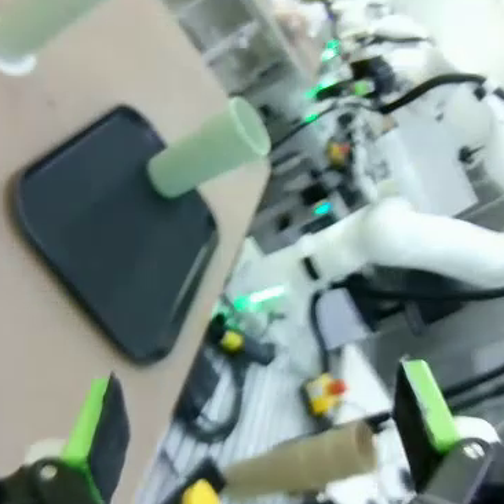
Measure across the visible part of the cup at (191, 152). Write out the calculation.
Real span ≈ 17.8 cm
Edges: (148, 172), (262, 121)
Span in the image = √((262 - 148)² + (172 - 121)²) = 125 px
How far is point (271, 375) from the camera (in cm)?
105.2
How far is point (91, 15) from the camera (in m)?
0.782
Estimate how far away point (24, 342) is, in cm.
42.1
